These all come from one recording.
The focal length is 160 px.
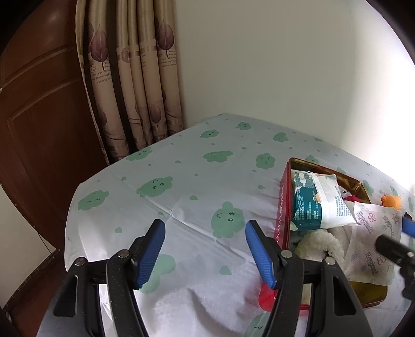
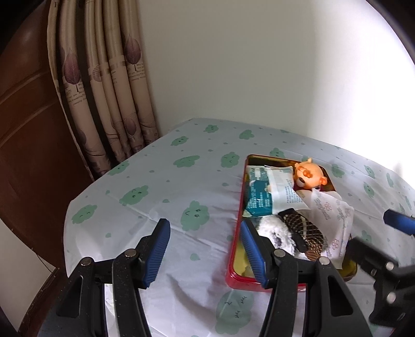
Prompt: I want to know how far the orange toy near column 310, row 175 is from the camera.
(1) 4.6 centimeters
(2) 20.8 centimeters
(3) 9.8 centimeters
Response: 2

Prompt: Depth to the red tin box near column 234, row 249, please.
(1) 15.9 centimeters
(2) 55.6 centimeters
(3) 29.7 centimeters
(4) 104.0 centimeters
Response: 1

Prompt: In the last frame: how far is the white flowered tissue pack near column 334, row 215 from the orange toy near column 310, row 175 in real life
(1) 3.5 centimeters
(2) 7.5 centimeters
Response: 2

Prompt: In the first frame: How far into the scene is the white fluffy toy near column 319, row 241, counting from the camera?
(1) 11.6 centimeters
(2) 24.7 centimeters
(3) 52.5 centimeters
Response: 1

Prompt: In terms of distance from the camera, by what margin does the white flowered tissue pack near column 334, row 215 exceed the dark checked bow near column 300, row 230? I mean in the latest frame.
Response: 2.3 centimeters

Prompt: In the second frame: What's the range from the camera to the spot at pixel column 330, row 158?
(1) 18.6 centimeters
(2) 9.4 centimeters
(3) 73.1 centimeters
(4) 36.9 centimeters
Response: 4

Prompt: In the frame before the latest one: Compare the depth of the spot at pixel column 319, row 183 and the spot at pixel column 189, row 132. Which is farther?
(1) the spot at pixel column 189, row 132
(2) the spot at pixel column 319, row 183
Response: 1

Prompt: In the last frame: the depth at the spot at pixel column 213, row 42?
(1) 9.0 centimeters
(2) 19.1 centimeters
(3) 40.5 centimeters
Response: 3

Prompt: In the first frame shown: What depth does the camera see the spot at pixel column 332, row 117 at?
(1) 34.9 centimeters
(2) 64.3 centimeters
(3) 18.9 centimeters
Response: 1

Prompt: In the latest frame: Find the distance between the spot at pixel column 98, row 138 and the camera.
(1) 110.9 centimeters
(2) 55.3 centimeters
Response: 2

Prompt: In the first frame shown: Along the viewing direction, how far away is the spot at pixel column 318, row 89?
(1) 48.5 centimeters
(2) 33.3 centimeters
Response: 2

